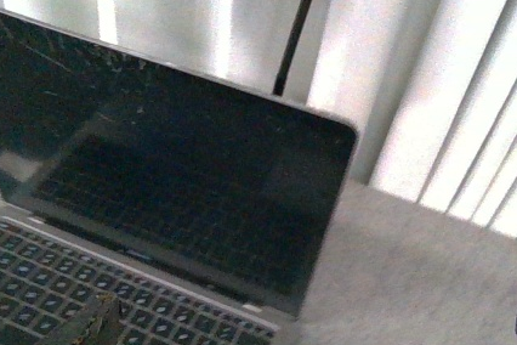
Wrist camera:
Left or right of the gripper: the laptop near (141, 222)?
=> left
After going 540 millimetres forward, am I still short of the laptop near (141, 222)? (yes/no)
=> no
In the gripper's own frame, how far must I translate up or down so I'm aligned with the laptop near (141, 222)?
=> 148 millimetres down
